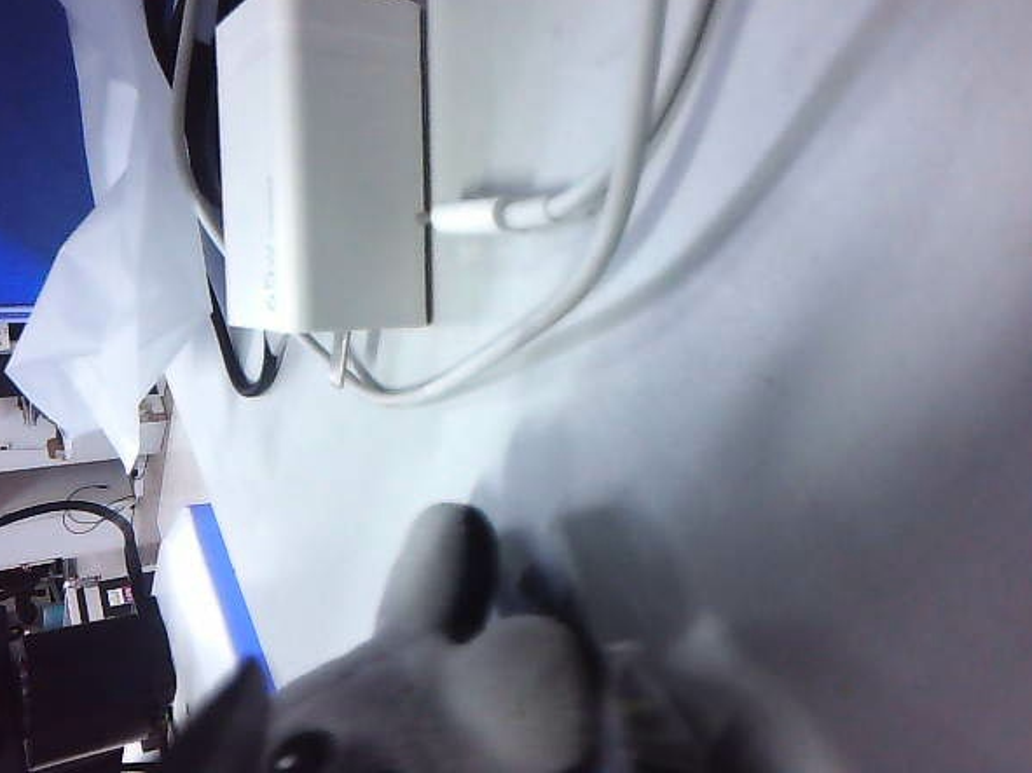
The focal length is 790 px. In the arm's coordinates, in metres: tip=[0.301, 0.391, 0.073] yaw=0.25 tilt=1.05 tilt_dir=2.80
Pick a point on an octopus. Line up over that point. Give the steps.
Octopus: pixel (498, 677)
Going straight down, the gripper lands at: (670, 599)
Gap right in the image: about -0.005 m
Gap up in the image: about -0.008 m
Image right, in the arm's axes = (cos(yaw), sin(yaw)) = (cos(0.25), sin(0.25)) = (0.969, 0.247)
Image up, in the arm's axes = (-sin(yaw), cos(yaw)) = (-0.247, 0.969)
Move = gap right * image right + gap up * image up = -0.005 * (0.969, 0.247) + (-0.008) * (-0.247, 0.969) = (-0.003, -0.009) m
Goal = tip + move = (0.301, 0.391) + (-0.003, -0.009) = (0.298, 0.382) m
Distance to move = sqrt((-0.003)^2 + (-0.009)^2) = 0.009 m
Lined up already (within 0.02 m)? 0.009 < 0.02, so yes
